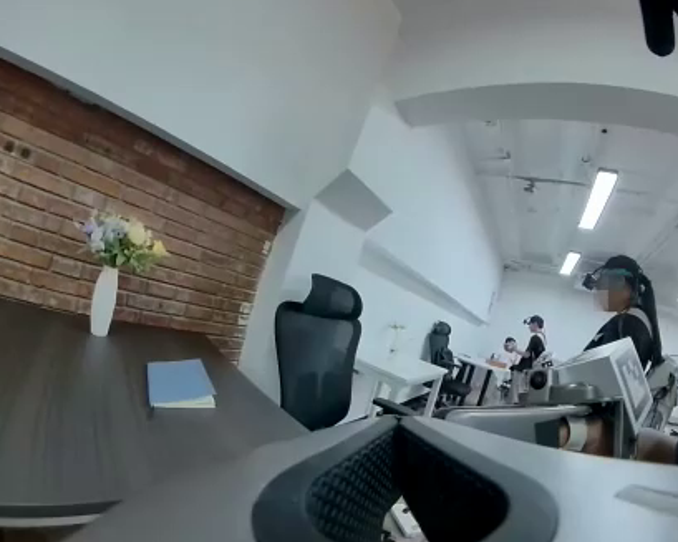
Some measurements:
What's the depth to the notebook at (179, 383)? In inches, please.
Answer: About 21.3 in.
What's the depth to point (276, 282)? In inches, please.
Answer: About 44.6 in.
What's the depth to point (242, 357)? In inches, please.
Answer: About 45.9 in.
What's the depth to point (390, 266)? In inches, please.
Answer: About 81.1 in.
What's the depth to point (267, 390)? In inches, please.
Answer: About 42.4 in.
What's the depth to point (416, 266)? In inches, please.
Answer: About 79.9 in.
